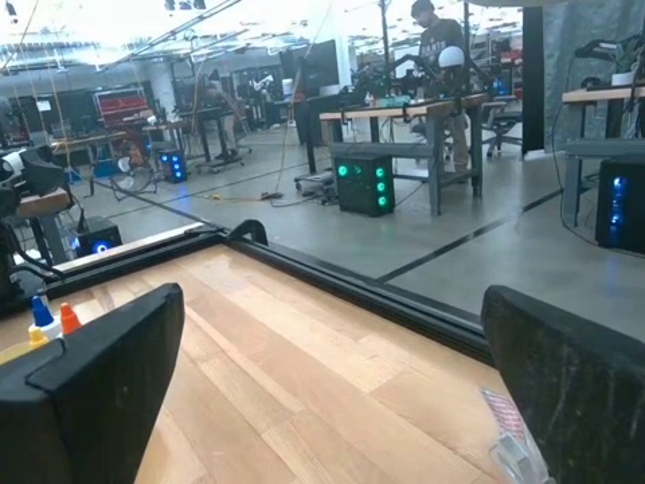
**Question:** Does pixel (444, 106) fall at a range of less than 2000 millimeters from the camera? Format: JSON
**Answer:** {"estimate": false}

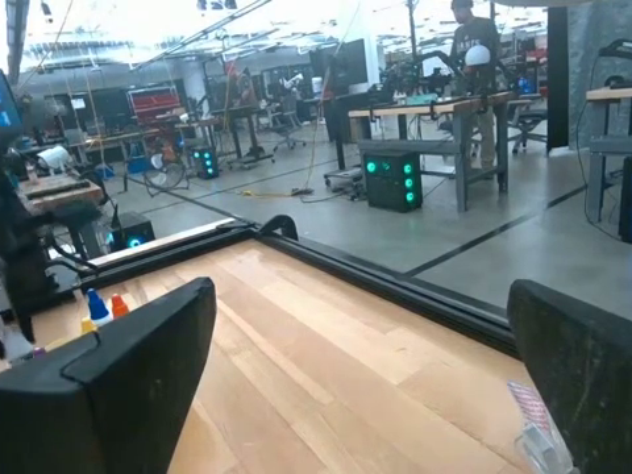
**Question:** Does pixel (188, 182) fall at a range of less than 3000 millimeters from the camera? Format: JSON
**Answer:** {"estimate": false}

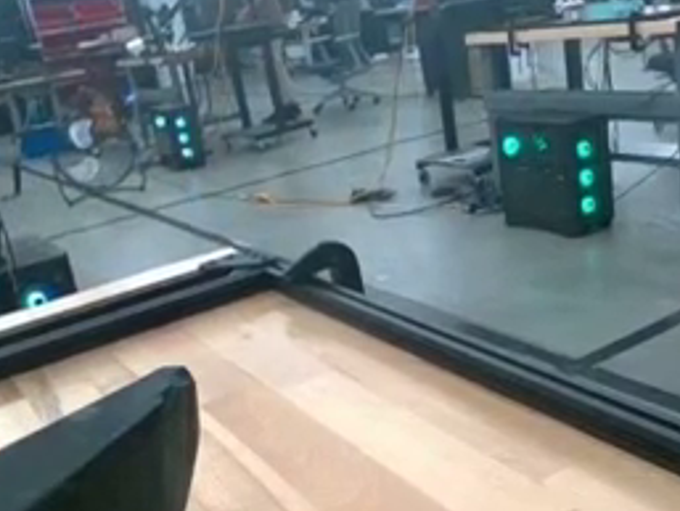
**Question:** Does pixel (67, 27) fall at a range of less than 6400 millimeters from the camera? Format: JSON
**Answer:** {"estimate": true}

